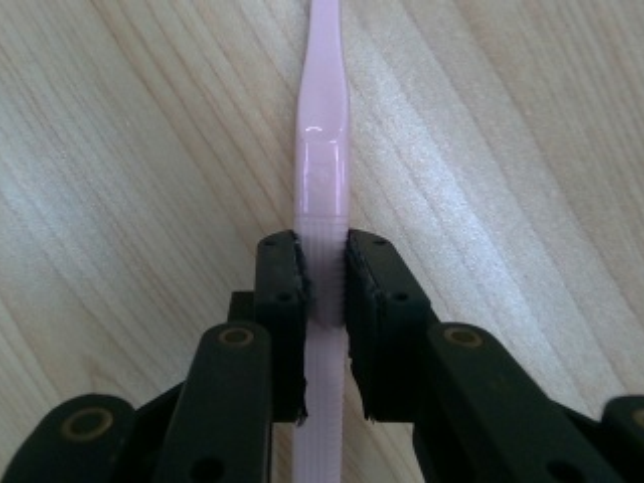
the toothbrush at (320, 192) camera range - 0.091m.
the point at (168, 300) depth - 0.116m.
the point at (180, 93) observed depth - 0.109m.
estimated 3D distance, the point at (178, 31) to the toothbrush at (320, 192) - 0.058m.
